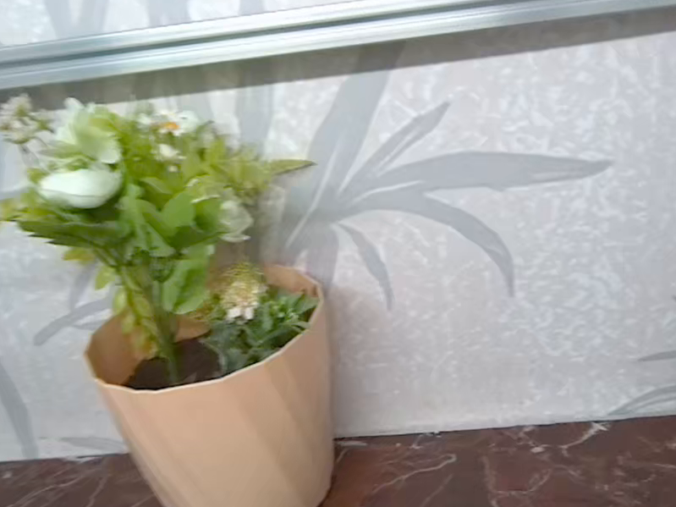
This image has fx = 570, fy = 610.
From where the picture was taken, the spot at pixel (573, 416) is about 24in away.
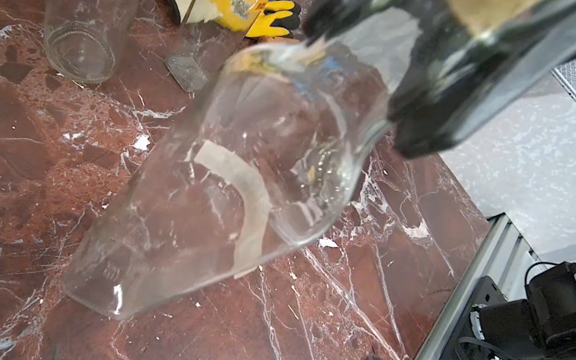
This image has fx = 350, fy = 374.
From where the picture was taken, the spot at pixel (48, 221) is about 10in away.
